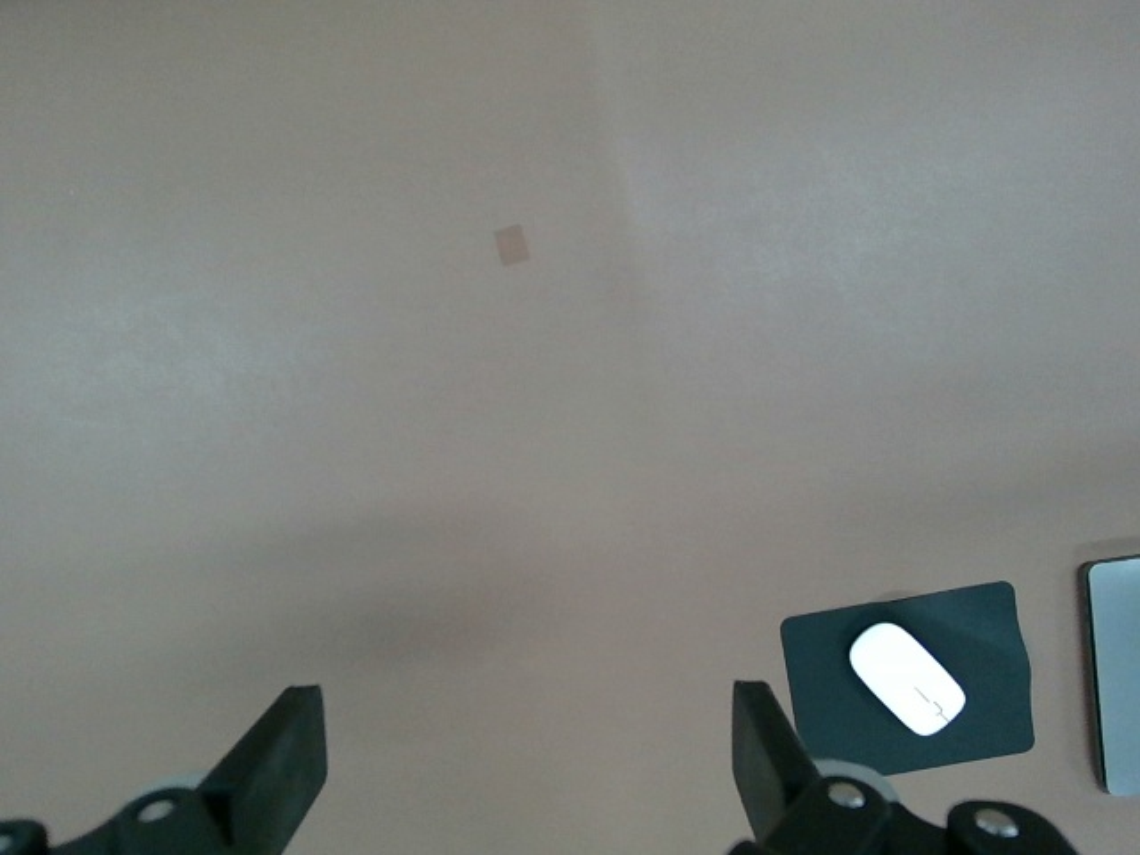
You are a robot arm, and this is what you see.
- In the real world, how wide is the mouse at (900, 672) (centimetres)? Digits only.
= 5.8
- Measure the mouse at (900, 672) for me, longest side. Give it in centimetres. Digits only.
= 11.1
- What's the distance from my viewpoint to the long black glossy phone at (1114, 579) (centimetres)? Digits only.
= 59.4
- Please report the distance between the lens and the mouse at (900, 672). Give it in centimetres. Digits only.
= 58.9
